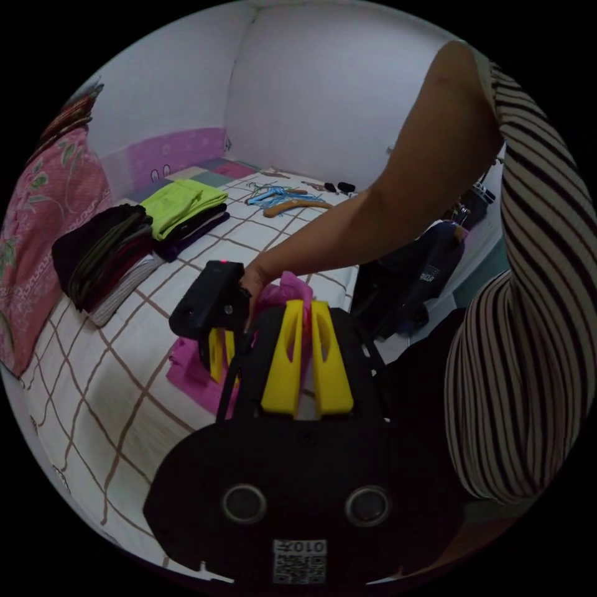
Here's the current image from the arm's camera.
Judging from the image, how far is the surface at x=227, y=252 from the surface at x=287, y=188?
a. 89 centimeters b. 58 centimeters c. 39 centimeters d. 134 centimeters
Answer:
a
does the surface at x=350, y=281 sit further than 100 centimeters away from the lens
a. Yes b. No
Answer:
b
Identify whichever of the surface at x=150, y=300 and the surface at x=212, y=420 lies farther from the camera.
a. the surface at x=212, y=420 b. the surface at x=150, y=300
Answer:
b
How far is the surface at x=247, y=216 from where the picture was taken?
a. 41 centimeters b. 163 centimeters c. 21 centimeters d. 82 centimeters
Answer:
d
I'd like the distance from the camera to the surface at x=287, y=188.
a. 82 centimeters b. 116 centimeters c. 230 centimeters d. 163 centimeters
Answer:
b
